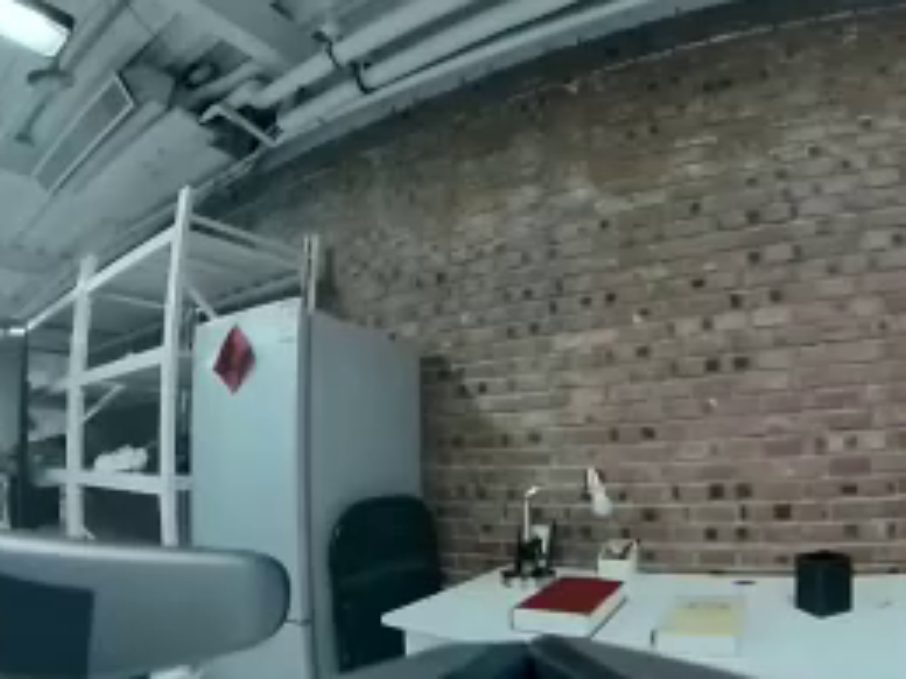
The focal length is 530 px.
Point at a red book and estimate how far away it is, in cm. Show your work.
Pixel: (571, 607)
Edges: (515, 607), (617, 607)
Apparent span = 617 − 515 = 102 px
True span ≈ 20.9 cm
Distance = focal length × true span ÷ apparent span = 530 × 20.9 ÷ 102 = 108.6 cm
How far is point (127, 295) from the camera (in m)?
2.10
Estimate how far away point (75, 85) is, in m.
1.98
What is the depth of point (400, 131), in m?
2.04
